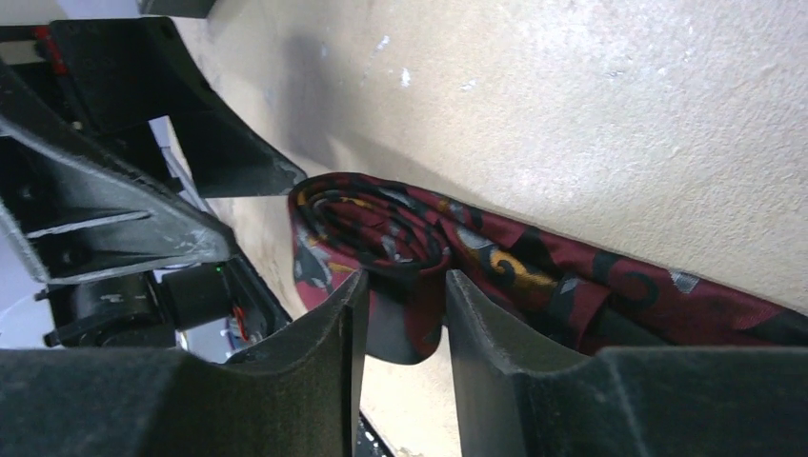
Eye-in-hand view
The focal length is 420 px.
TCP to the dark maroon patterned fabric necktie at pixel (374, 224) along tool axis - 3 cm
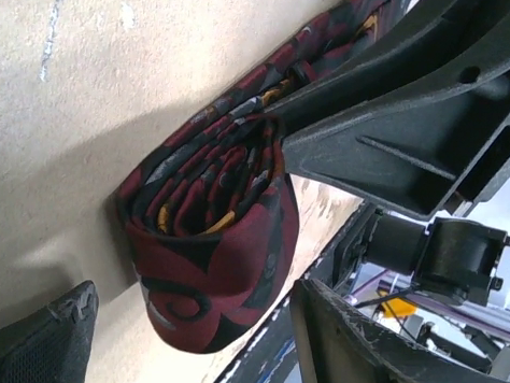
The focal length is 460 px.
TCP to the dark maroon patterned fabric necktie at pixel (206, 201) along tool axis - 3 cm
